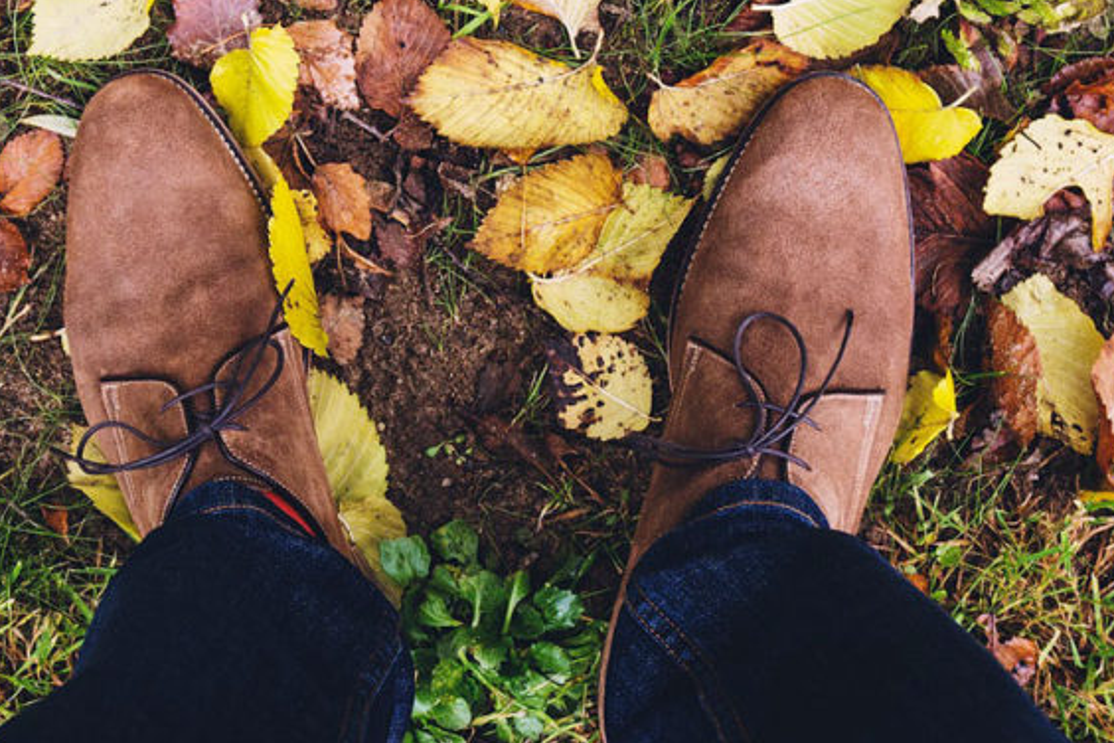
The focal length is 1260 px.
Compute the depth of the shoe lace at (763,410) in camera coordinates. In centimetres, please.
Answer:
49.3 cm.
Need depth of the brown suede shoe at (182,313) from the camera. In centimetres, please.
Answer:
51.5 cm.
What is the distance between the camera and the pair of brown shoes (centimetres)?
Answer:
51.2 cm.
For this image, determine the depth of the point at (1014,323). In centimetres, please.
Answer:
51.1 cm.
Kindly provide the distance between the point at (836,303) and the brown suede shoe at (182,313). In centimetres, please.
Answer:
26.5 cm.
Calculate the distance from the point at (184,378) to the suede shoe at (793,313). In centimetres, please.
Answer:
24.8 cm.
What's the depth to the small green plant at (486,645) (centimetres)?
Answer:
48.6 cm.
